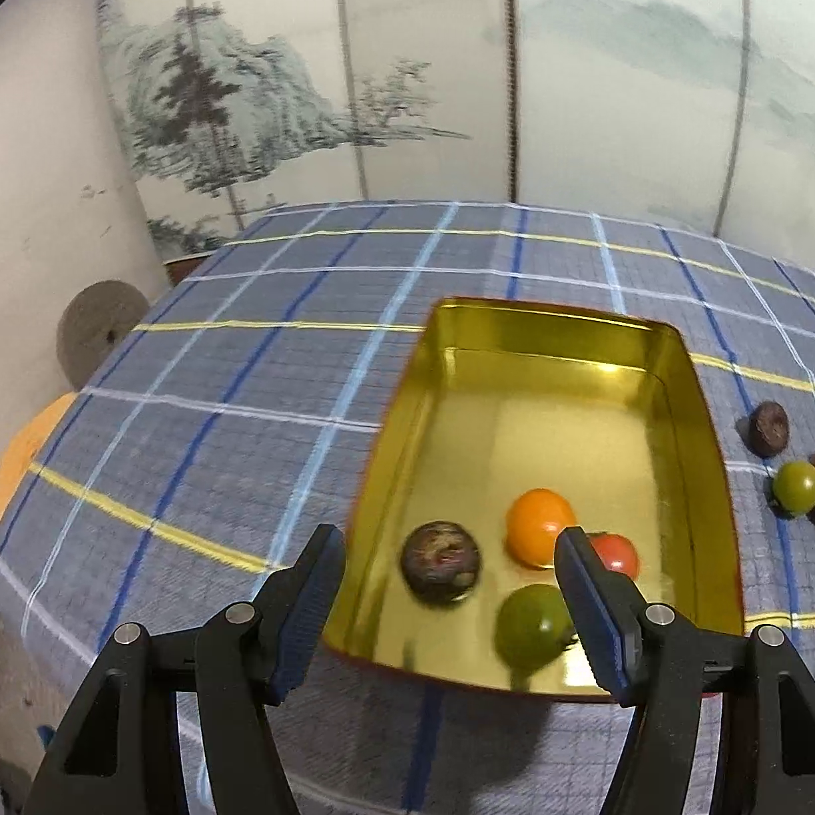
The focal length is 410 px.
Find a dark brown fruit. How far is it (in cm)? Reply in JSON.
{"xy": [440, 555], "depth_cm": 17.8}
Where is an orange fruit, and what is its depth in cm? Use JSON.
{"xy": [540, 513], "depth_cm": 18.6}
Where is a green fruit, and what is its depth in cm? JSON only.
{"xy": [533, 630], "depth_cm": 15.0}
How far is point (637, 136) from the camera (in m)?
0.63
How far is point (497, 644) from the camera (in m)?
0.17
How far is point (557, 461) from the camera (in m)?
0.24
